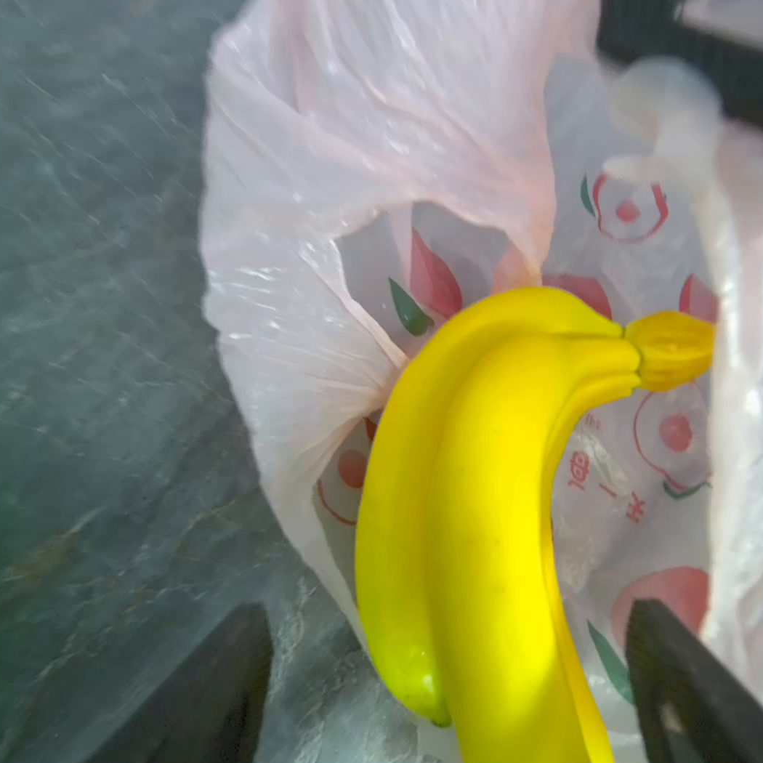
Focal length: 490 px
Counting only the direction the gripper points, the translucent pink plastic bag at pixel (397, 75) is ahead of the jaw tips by 7 centimeters.
